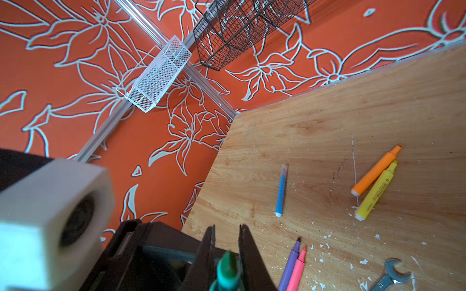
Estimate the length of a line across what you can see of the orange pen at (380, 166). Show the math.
Real size ≈ 12.3 cm
Edge pixels: (353, 194), (401, 145)
Size in the image = √((401 − 353)² + (194 − 145)²) = 69 px
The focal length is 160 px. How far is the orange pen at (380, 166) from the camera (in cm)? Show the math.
Distance from the camera = focal length × real size / size in the image = 160 × 12.3 / 69 = 28.5 cm
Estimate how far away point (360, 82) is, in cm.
45.3
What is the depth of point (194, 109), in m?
0.795
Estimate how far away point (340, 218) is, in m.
0.316
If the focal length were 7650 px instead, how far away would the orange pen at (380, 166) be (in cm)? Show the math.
Distance from the camera = focal length × real size / size in the image = 7650 × 12.3 / 69 = 1363.7 cm
